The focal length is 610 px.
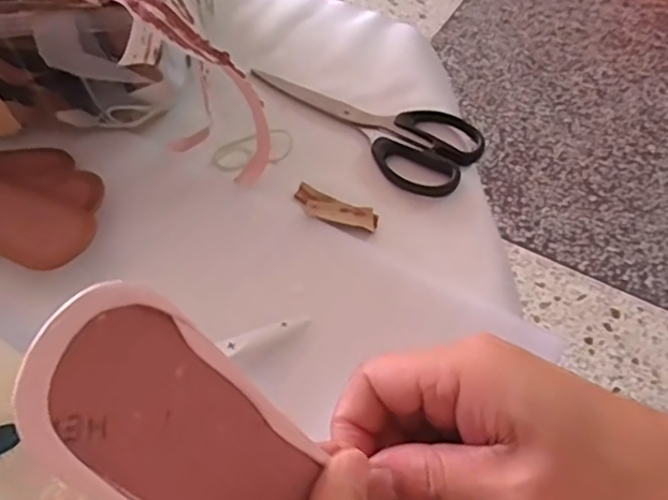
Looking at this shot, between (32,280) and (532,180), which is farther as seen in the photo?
(532,180)

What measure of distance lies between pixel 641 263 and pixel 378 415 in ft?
3.672

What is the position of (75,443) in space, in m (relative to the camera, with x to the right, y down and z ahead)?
(-0.064, 0.048, 0.151)

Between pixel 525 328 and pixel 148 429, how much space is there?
0.253m

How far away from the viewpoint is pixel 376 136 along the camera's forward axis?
461 millimetres

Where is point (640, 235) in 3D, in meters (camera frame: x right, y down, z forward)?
(0.616, -0.029, 1.232)

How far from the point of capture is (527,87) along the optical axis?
4.837 feet

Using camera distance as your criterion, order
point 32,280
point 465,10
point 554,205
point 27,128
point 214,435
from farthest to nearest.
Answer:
point 465,10 → point 554,205 → point 27,128 → point 32,280 → point 214,435

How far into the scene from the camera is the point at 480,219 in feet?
1.410

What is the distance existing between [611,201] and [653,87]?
1.253 feet

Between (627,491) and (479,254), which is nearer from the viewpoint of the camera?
(627,491)

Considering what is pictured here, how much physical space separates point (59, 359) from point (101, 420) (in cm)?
2.0

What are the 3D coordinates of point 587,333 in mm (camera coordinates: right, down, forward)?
(465, 152, 1124)

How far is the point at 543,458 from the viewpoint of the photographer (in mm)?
212

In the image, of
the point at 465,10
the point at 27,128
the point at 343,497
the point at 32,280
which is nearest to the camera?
the point at 343,497

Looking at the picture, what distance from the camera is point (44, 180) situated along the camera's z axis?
41.2 centimetres

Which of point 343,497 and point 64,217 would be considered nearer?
point 343,497

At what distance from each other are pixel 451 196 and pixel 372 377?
0.222m

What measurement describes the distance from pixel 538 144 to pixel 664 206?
0.290m

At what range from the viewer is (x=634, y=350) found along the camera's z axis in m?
1.102

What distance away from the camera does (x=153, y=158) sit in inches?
17.48

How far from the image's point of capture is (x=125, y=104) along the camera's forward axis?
1.476 ft

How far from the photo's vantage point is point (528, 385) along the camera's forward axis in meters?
0.223
